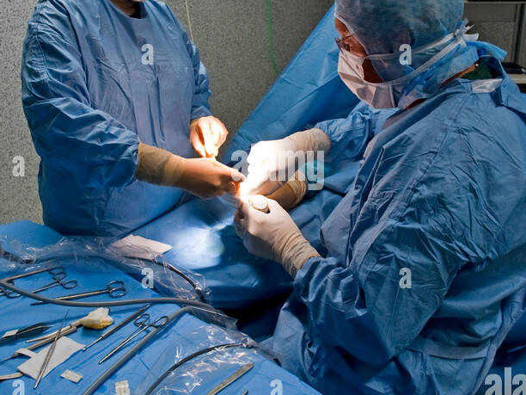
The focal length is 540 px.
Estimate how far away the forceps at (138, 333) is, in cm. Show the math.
Opposite edges: (98, 361), (168, 318)
Physical size across the view ~ 15.7 cm
Size in the image = sqrt((168 - 98)**2 + (361 - 318)**2) = 82 px
Depth = focal length * physical size / size in the image = 540 * 15.7 / 82 = 103.4 cm
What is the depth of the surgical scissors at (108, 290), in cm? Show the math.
Opposite edges: (58, 299), (124, 285)
Physical size across the view ~ 14.3 cm
Size in the image = sqrt((124 - 58)**2 + (299 - 285)**2) = 67 px
Depth = focal length * physical size / size in the image = 540 * 14.3 / 67 = 115.3 cm
